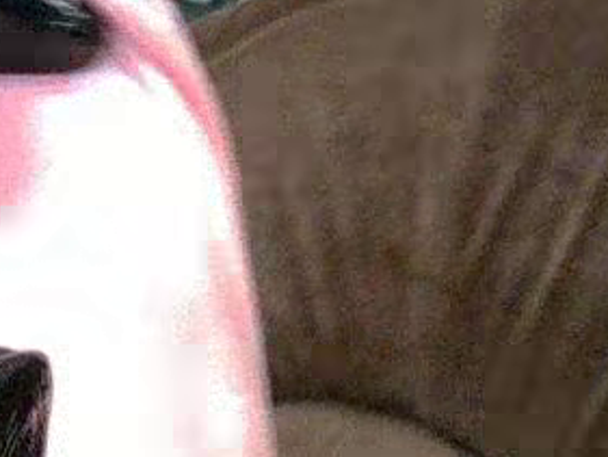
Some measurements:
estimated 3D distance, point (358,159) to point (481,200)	9.5 centimeters
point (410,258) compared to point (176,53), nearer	point (176,53)
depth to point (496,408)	66.2 centimeters
